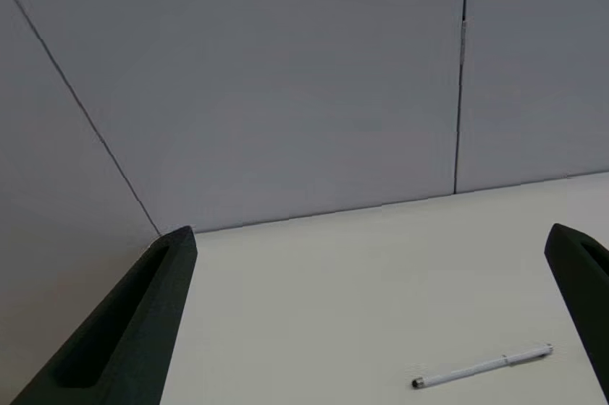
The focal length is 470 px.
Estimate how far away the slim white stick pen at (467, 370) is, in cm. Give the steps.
Real span ≈ 13.9 cm
Edge pixels: (412, 385), (552, 349)
Apparent span = √((552 − 412)² + (385 − 349)²) = 145 px
Distance = focal length × real span ÷ apparent span = 470 × 13.9 ÷ 145 = 45.1 cm
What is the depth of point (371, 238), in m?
0.582
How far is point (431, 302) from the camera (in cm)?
50.6
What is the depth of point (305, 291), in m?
0.542
